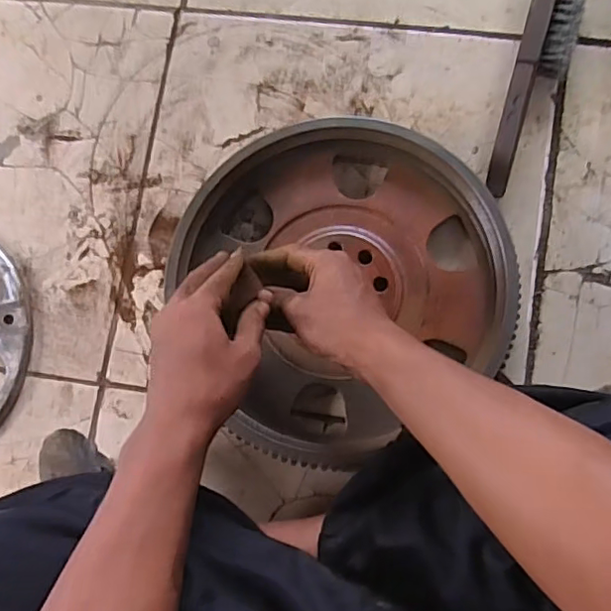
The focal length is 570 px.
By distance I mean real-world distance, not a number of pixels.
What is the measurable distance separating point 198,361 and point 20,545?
0.534ft

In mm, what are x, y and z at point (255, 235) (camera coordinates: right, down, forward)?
(-50, -70, 585)

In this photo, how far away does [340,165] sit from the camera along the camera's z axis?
1.870 feet

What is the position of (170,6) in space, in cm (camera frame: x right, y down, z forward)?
(-14.4, -31.9, 63.9)

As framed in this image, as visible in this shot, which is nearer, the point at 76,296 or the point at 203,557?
the point at 203,557

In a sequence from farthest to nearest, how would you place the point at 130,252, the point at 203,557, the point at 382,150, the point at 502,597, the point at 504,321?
the point at 130,252
the point at 382,150
the point at 504,321
the point at 203,557
the point at 502,597

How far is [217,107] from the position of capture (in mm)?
609

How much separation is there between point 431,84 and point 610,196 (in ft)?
0.68

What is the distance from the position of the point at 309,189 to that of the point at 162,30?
0.816ft

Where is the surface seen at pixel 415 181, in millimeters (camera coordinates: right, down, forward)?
(104, -117, 541)

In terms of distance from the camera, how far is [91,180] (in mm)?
618

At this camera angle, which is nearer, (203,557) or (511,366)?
(203,557)

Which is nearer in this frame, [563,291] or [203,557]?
[203,557]

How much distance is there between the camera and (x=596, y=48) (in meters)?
0.56

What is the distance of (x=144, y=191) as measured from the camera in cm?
60.7

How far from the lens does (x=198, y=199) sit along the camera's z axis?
0.54m

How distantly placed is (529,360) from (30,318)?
1.627 ft

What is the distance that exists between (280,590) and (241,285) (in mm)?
241

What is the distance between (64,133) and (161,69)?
4.82 inches

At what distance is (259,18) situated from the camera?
62.2 cm

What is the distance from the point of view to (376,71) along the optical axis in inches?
23.21

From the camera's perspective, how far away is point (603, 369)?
510 mm

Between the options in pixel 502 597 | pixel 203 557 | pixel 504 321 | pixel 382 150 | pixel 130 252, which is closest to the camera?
pixel 502 597
